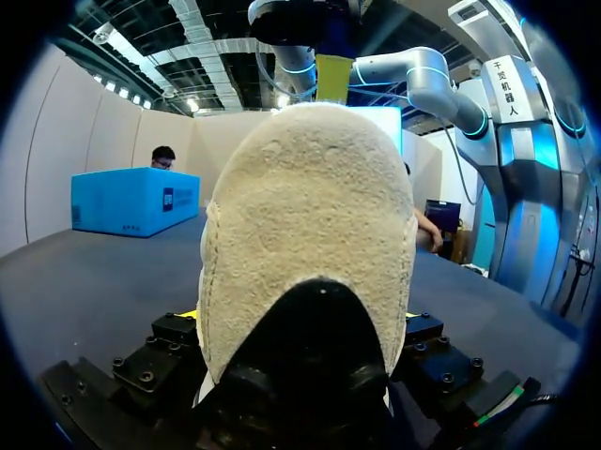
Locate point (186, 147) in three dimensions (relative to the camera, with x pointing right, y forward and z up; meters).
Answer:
(-1.518, 2.210, 1.106)

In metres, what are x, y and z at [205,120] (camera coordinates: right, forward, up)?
(-1.263, 2.173, 1.473)

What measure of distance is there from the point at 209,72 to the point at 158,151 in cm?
338.6

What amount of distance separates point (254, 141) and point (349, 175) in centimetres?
3.7

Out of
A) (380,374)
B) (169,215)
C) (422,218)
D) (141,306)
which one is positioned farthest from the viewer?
(422,218)

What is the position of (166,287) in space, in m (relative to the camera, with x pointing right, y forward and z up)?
(-0.137, 0.167, -0.060)

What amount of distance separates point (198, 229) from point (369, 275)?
47.1 centimetres

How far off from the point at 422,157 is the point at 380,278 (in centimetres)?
297.2

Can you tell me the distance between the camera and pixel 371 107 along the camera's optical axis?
1.617 m

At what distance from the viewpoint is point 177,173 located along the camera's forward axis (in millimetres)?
434

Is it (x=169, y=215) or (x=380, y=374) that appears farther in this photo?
(x=169, y=215)

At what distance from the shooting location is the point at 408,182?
2.85 inches

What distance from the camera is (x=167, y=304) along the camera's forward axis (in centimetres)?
14.0

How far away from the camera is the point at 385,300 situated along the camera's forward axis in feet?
0.204

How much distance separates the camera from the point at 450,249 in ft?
6.477

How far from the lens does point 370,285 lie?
62 millimetres

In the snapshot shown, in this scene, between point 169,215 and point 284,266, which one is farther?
point 169,215

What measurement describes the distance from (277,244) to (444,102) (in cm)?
54.8

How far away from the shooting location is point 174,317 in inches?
3.18

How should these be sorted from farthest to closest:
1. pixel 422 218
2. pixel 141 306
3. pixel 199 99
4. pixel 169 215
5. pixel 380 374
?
pixel 199 99 → pixel 422 218 → pixel 169 215 → pixel 141 306 → pixel 380 374

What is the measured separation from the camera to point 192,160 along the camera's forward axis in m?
2.256

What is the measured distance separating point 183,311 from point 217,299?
0.111m

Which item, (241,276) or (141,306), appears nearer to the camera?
(241,276)
